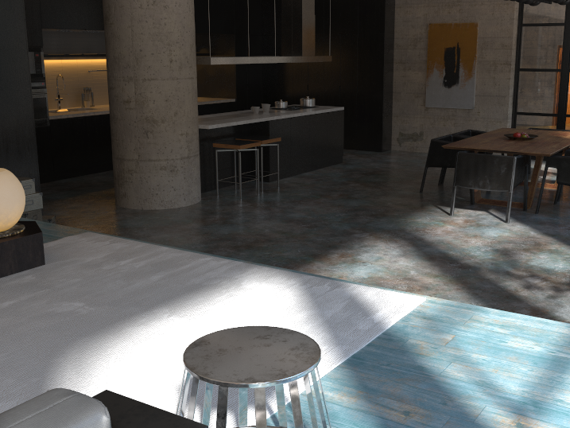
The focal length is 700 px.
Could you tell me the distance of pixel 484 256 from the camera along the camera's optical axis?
6.56 meters

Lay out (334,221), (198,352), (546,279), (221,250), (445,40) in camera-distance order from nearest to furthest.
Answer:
1. (198,352)
2. (546,279)
3. (221,250)
4. (334,221)
5. (445,40)

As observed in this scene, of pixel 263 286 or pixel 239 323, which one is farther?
pixel 263 286

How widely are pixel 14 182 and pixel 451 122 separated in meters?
9.48

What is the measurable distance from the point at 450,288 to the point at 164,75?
4.41 metres

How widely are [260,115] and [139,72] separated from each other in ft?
8.11

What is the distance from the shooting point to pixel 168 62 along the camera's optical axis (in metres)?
8.31

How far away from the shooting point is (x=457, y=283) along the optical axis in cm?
581

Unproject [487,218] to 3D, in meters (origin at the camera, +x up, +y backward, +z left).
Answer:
(-0.05, -8.04, -2.34)

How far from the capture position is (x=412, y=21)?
1285cm

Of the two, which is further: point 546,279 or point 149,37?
point 149,37

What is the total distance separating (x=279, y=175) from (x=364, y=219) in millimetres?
2761

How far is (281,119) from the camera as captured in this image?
10346mm

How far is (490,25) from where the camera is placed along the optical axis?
39.5ft

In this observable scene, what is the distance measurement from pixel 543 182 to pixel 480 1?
17.0 feet

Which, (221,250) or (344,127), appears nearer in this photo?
(221,250)

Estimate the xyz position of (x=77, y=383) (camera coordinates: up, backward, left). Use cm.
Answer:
(-75, -316, 92)

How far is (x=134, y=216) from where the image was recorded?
8.27 metres

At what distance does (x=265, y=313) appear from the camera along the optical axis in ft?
13.0

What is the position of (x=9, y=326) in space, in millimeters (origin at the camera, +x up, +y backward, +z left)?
(-597, -3806, 1462)

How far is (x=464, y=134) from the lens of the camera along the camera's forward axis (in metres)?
10.2

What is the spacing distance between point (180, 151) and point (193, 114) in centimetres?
50

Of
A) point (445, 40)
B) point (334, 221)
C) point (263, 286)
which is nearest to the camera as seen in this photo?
point (263, 286)
